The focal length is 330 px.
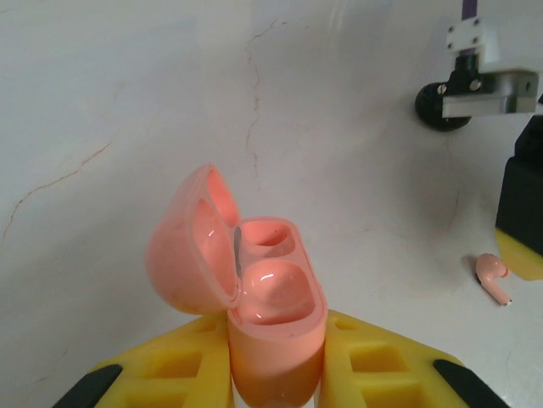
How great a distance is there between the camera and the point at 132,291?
0.622ft

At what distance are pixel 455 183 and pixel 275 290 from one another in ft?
0.768

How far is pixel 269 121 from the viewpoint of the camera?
27.5cm

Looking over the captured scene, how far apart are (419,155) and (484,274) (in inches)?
4.16

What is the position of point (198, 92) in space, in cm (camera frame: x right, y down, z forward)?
(-6.3, -9.5, 28.6)

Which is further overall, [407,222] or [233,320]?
[407,222]

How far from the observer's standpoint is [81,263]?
0.195 meters

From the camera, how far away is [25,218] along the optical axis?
207mm

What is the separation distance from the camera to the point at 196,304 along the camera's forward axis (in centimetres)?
6.7

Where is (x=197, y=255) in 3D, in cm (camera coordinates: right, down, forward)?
(-1.4, 1.0, 6.3)

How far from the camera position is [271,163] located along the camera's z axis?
0.251 m

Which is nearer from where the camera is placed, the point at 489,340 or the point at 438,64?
the point at 489,340

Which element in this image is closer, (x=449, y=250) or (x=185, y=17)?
(x=449, y=250)

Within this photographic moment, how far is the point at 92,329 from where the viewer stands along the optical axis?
0.177m

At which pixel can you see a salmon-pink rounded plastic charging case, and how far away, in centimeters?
(276, 326), 6.5 centimeters

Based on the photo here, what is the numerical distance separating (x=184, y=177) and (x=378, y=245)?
0.141 meters

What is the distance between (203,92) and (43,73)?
13.5 cm

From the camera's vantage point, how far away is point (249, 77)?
0.303m
